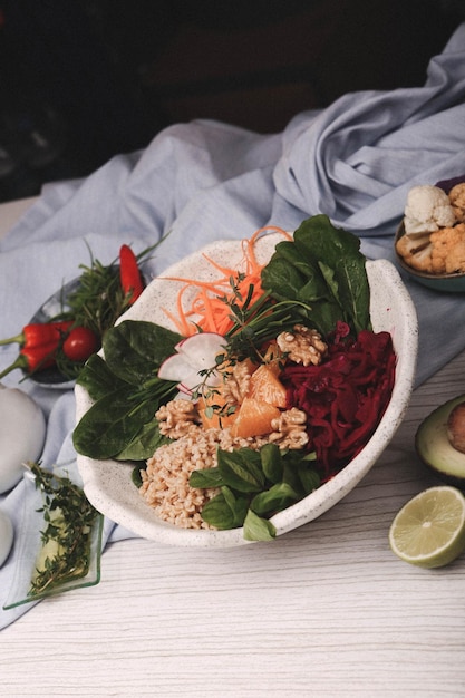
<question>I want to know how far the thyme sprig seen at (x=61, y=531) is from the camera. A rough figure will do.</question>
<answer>Approximately 85 cm.</answer>
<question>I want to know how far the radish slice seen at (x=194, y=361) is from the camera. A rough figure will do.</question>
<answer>Approximately 84 cm.</answer>
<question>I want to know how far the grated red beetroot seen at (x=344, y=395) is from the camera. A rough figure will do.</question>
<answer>Approximately 76 cm.</answer>
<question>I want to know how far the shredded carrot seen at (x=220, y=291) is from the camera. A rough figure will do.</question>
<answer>Approximately 88 cm.</answer>
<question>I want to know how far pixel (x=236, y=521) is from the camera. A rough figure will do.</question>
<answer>Approximately 74 cm.</answer>
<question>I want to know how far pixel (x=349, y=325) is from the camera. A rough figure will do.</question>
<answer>Approximately 83 cm.</answer>
